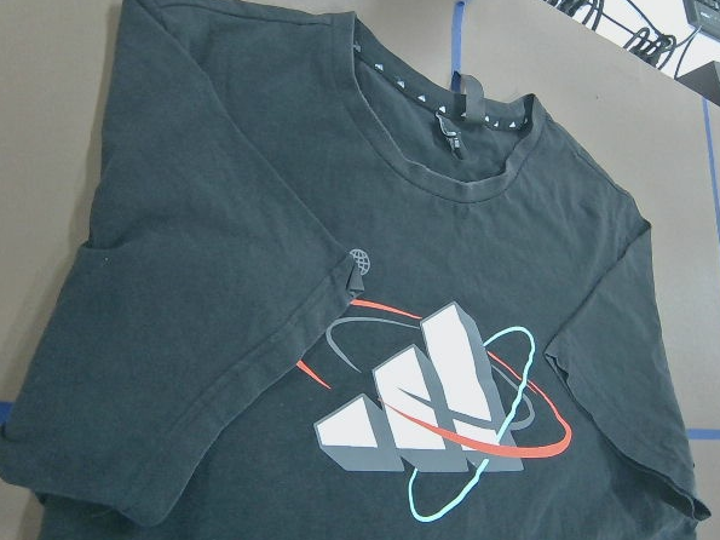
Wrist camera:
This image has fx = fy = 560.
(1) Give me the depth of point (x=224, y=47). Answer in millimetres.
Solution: approximately 346 mm
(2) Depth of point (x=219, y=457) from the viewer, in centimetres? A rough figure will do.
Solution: approximately 30 cm
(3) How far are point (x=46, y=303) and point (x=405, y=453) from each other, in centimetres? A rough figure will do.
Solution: approximately 22 cm
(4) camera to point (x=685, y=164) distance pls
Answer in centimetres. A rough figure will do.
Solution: approximately 63 cm
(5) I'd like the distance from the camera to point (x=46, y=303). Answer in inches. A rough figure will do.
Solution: approximately 11 in
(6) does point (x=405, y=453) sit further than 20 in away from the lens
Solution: no
